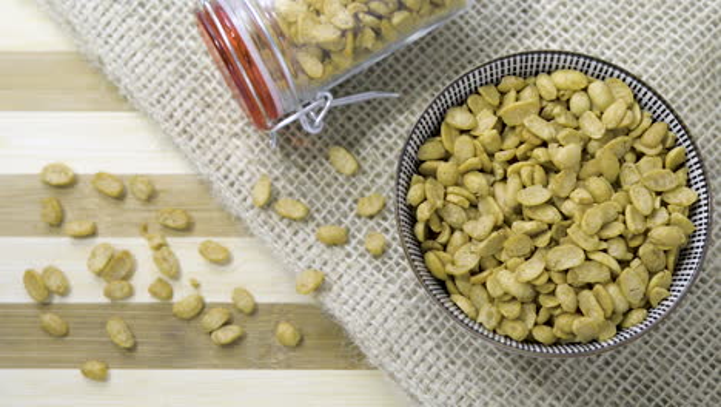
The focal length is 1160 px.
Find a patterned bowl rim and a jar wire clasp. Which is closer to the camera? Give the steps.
Patterned bowl rim: at (512, 343), depth: about 38.1 cm
Jar wire clasp: at (321, 110), depth: about 43.5 cm
Compare the depths: 38.1 < 43.5
Answer: patterned bowl rim
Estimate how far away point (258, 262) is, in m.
0.447
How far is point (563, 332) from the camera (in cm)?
38.0
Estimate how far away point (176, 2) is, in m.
0.444
